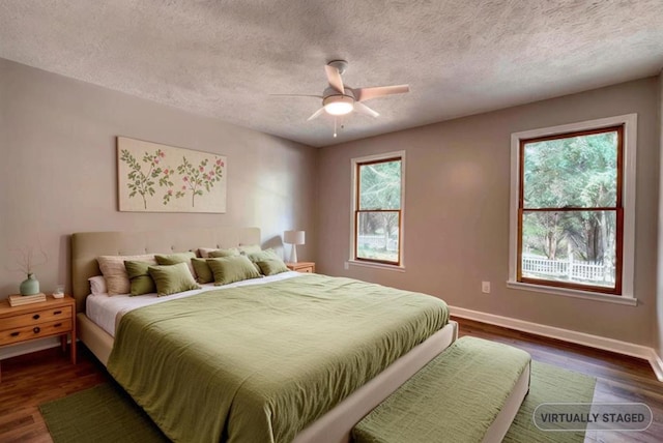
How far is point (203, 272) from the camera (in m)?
3.270
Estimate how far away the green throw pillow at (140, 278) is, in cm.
282.0
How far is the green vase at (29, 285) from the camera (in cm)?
257.9
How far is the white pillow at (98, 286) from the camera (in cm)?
286.1
